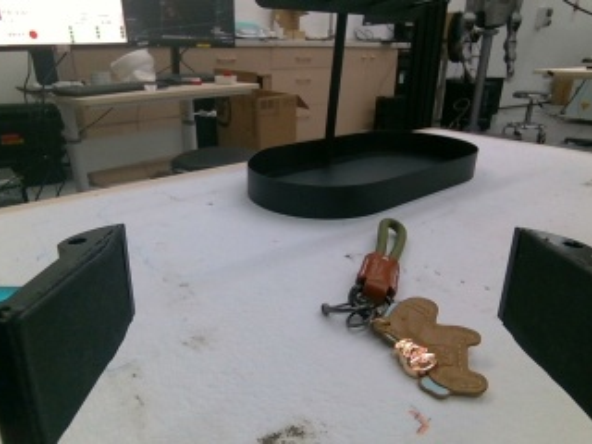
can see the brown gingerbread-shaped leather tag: Y
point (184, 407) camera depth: 16 cm
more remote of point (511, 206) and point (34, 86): point (34, 86)
